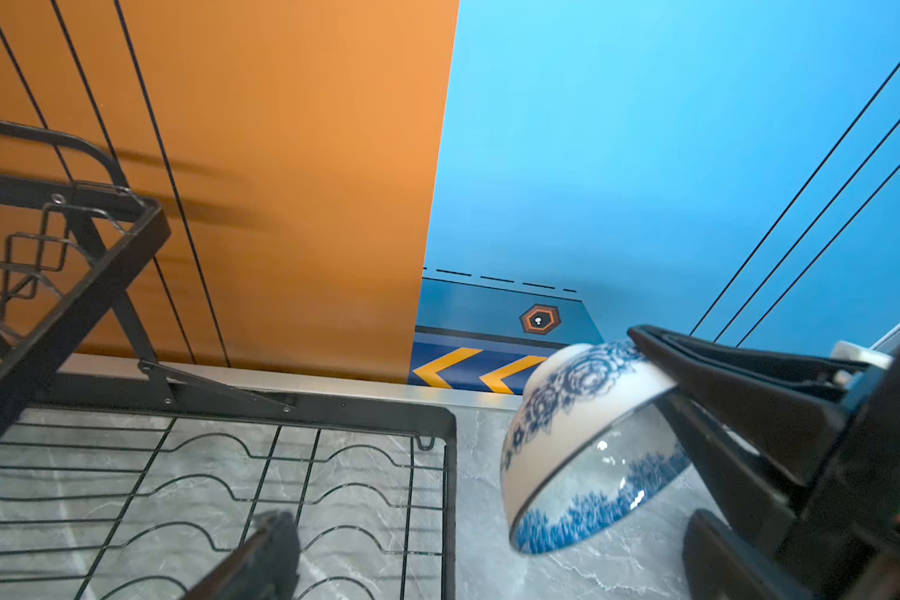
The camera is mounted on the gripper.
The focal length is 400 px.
The approach depth from the fingertips to the blue-white floral bowl at <569, 442> is about 4.6 cm.
To line the gripper up with the blue-white floral bowl at <569, 442>, it needs to move 2.8 cm right.
